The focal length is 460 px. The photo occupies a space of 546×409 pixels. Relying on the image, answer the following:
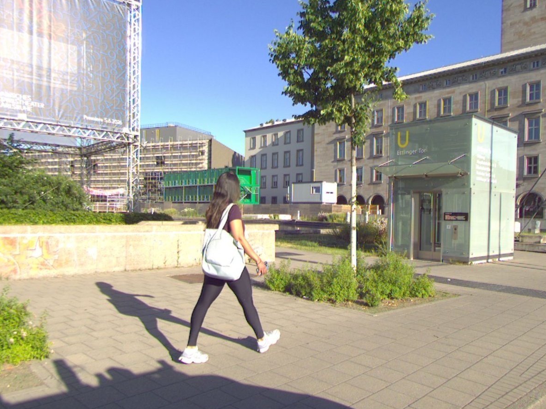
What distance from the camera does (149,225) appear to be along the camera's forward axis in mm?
9765

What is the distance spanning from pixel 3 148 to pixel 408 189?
1377 cm

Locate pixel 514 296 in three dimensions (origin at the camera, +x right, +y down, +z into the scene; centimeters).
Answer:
(422, 155, 799)

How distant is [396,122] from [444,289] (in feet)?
25.5

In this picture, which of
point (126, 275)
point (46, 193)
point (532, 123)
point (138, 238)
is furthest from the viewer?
point (532, 123)

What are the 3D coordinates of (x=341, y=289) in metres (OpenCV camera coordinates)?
(1.07, 1.29, 7.17)

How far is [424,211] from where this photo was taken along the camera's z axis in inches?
600

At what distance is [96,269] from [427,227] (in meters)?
10.5

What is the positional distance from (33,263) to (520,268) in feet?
38.2

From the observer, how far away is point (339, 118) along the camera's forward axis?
25.6 feet

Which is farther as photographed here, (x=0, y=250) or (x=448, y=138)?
(x=448, y=138)

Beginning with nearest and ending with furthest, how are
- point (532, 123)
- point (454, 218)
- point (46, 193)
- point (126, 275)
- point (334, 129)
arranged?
point (126, 275)
point (454, 218)
point (46, 193)
point (532, 123)
point (334, 129)

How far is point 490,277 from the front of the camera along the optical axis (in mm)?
10420

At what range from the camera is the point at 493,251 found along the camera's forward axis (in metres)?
14.2

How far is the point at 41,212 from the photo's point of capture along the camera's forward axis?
1347 centimetres

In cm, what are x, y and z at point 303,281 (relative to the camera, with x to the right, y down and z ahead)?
(51, 123, 762)

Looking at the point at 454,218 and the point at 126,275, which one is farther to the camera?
the point at 454,218

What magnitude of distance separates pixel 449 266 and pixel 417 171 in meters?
3.43

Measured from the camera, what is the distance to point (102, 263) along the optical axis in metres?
9.07

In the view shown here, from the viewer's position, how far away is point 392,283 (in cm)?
756

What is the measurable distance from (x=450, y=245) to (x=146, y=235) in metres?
8.97

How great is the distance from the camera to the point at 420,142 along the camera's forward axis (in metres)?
14.5
